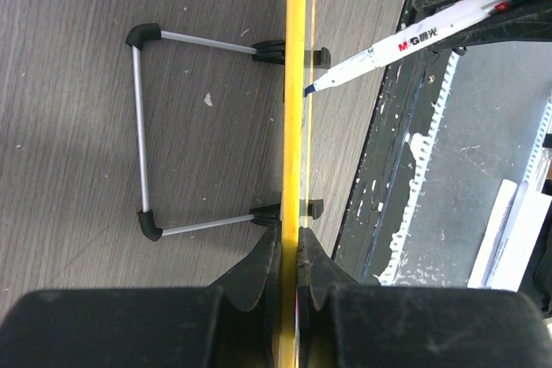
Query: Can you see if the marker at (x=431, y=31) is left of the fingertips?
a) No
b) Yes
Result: a
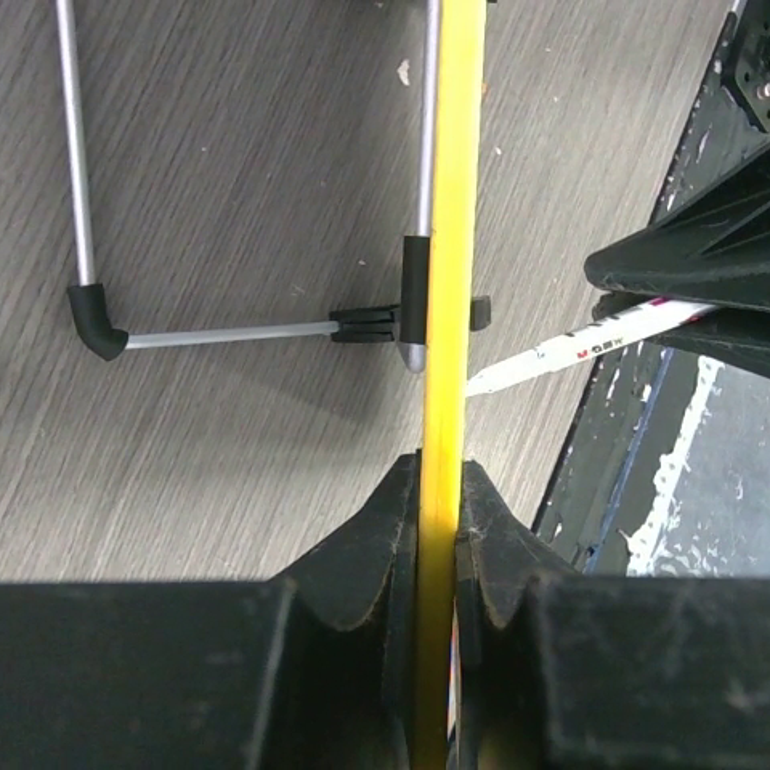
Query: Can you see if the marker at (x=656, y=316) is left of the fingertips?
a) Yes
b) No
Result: b
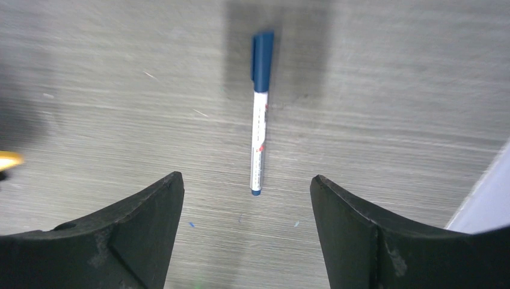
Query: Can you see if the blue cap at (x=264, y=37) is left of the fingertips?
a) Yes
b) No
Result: b
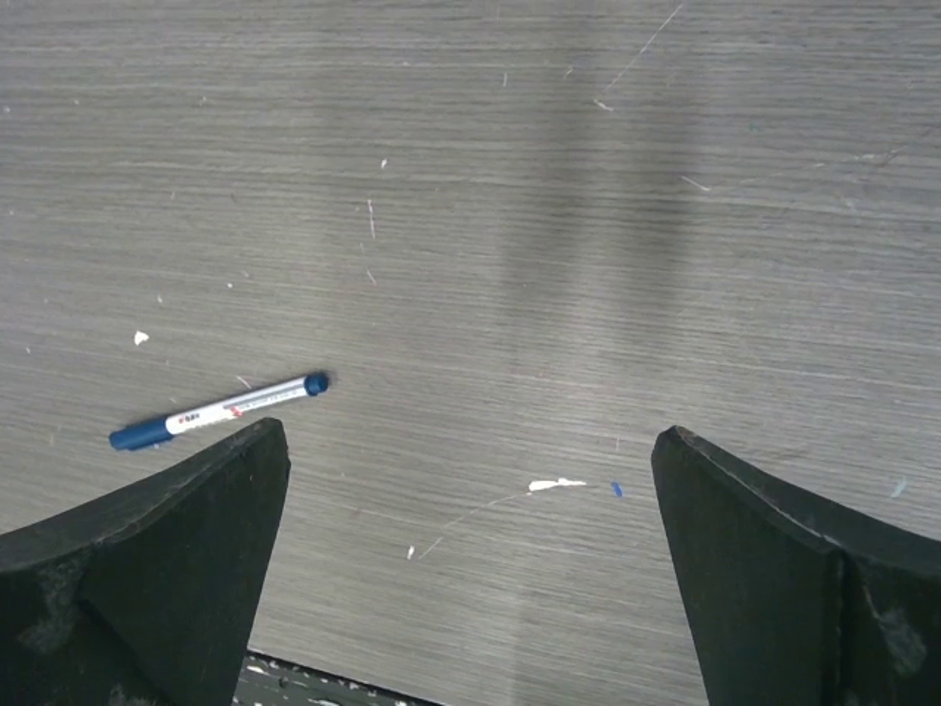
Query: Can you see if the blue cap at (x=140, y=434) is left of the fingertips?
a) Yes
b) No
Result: a
